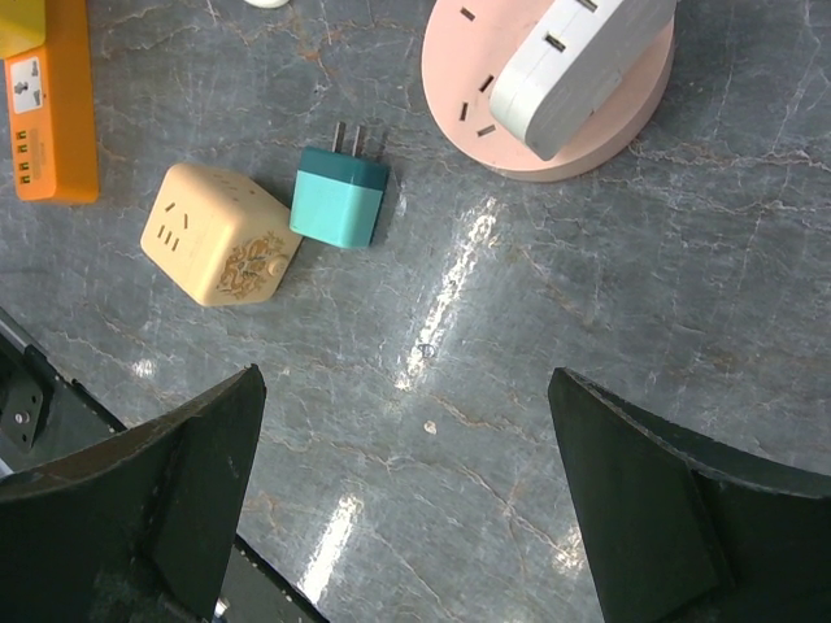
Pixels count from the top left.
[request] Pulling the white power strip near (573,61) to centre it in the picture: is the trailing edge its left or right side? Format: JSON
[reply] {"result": "right"}
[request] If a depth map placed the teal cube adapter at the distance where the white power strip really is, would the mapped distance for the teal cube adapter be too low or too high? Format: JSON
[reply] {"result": "too low"}
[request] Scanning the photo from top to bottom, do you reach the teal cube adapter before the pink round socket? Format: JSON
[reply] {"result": "no"}
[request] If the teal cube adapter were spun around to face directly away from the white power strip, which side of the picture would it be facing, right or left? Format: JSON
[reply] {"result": "left"}
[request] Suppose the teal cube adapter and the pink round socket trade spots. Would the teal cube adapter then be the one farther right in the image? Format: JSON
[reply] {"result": "yes"}
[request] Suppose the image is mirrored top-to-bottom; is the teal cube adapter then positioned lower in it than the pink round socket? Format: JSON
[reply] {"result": "no"}
